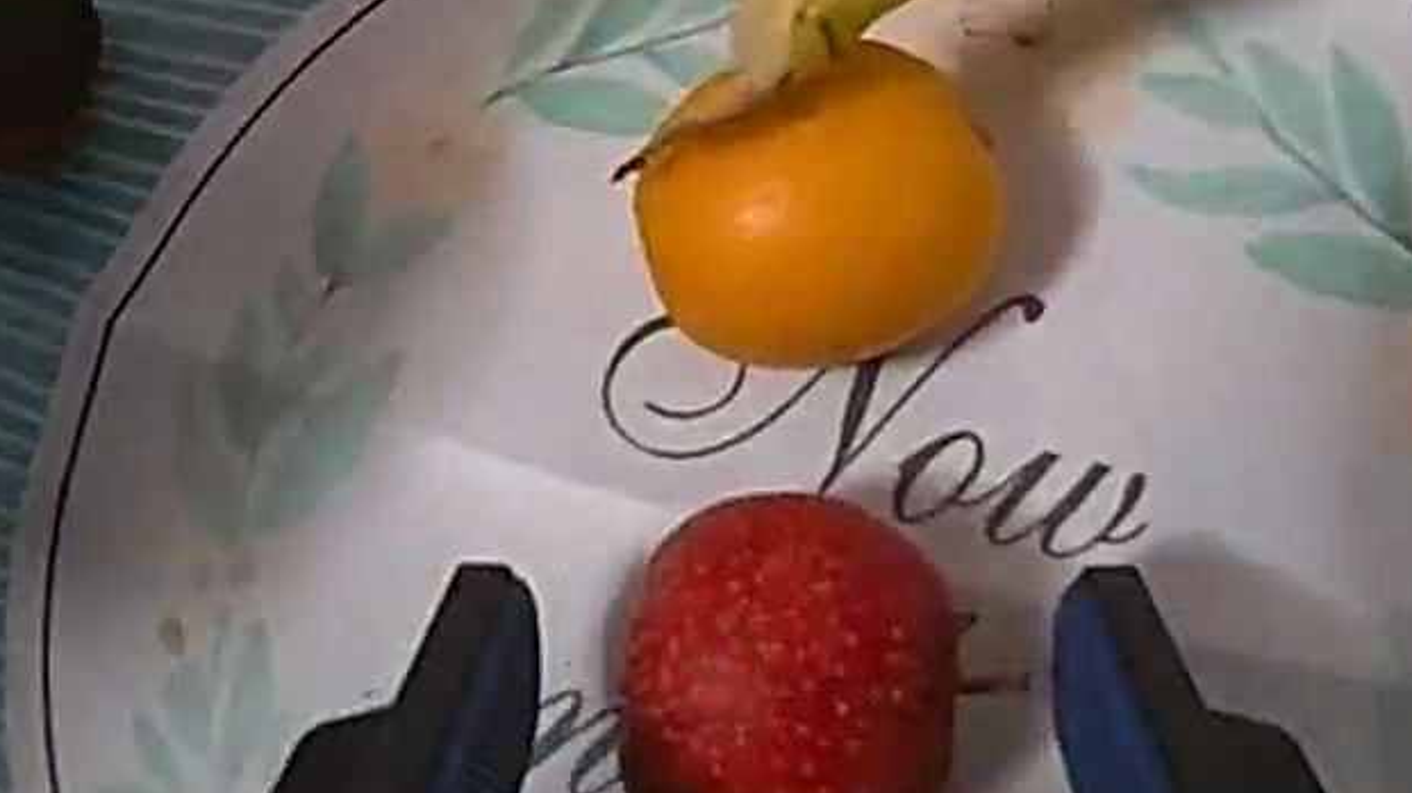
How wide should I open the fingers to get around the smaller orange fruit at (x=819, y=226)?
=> 34 millimetres
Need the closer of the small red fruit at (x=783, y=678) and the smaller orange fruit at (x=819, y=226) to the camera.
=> the small red fruit
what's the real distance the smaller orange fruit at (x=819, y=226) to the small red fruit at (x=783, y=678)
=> 40 millimetres
